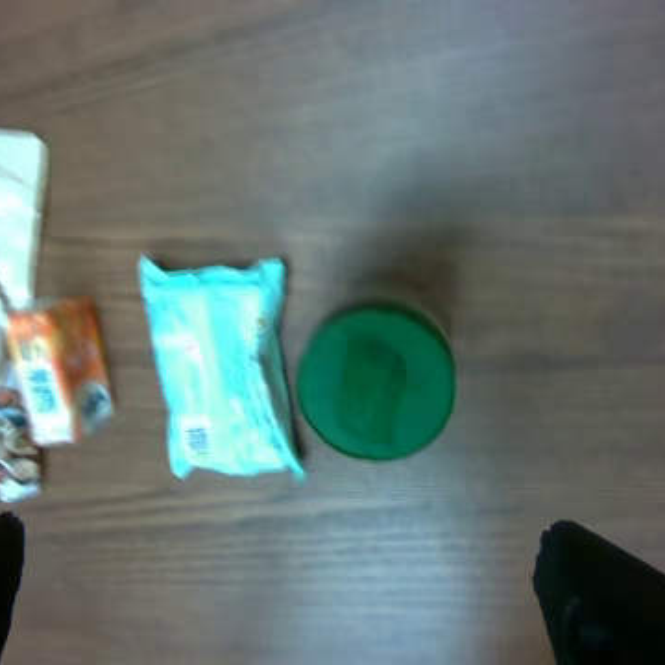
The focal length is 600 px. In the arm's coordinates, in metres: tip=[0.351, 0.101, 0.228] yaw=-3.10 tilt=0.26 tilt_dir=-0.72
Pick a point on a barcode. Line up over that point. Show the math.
Barcode: pixel (39, 381)
Going straight down, the gripper lands at: (355, 325)
Error right in the image: about -0.167 m
Error up in the image: about -0.048 m
Image right, in the arm's axes = (cos(yaw), sin(yaw)) = (cos(-3.10), sin(-3.10)) = (-0.999, -0.042)
Image up, in the arm's axes = (-sin(yaw), cos(yaw)) = (0.042, -0.999)
Move = error right * image right + error up * image up = -0.167 * (-0.999, -0.042) + (-0.048) * (0.042, -0.999) = (0.165, 0.055) m
Goal = tip + move = (0.351, 0.101) + (0.165, 0.055) = (0.516, 0.156) m
Length of the move = sqrt(0.165^2 + 0.055^2) = 0.174 m
Lined up before the move (within 0.02 m)? 0.174 >= 0.02, so no
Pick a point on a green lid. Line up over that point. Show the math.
Green lid: pixel (375, 375)
Going straight down, the gripper lands at: (355, 325)
Error right in the image: about 0.008 m
Error up in the image: about -0.020 m
Image right, in the arm's axes = (cos(yaw), sin(yaw)) = (cos(-3.10), sin(-3.10)) = (-0.999, -0.042)
Image up, in the arm's axes = (-sin(yaw), cos(yaw)) = (0.042, -0.999)
Move = error right * image right + error up * image up = 0.008 * (-0.999, -0.042) + (-0.020) * (0.042, -0.999) = (-0.009, 0.020) m
Goal = tip + move = (0.351, 0.101) + (-0.009, 0.020) = (0.342, 0.121) m
Length of the move = sqrt((-0.009)^2 + 0.020^2) = 0.022 m
Lined up before the move (within 0.02 m)? 0.022 >= 0.02, so no
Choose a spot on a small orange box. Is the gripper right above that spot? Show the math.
Small orange box: pixel (56, 348)
Going straight down, the gripper lands at: (355, 325)
Error right in the image: about -0.159 m
Error up in the image: about -0.031 m
Image right, in the arm's axes = (cos(yaw), sin(yaw)) = (cos(-3.10), sin(-3.10)) = (-0.999, -0.042)
Image up, in the arm's axes = (-sin(yaw), cos(yaw)) = (0.042, -0.999)
Move = error right * image right + error up * image up = -0.159 * (-0.999, -0.042) + (-0.031) * (0.042, -0.999) = (0.158, 0.038) m
Goal = tip + move = (0.351, 0.101) + (0.158, 0.038) = (0.509, 0.139) m
Length of the move = sqrt(0.158^2 + 0.038^2) = 0.163 m
Lined up (within 0.02 m)? 0.163 >= 0.02, so no
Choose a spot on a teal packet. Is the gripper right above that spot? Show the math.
Teal packet: pixel (211, 305)
Going straight down, the gripper lands at: (355, 325)
Error right in the image: about -0.079 m
Error up in the image: about -0.008 m, ignoring height (the point only appears above the landing spot because of the viewpoint)
Image right, in the arm's axes = (cos(yaw), sin(yaw)) = (cos(-3.10), sin(-3.10)) = (-0.999, -0.042)
Image up, in the arm's axes = (-sin(yaw), cos(yaw)) = (0.042, -0.999)
Move = error right * image right + error up * image up = -0.079 * (-0.999, -0.042) + (-0.008) * (0.042, -0.999) = (0.079, 0.011) m
Goal = tip + move = (0.351, 0.101) + (0.079, 0.011) = (0.430, 0.112) m
Length of the move = sqrt(0.079^2 + 0.011^2) = 0.080 m
Lined up (within 0.02 m)? 0.080 >= 0.02, so no
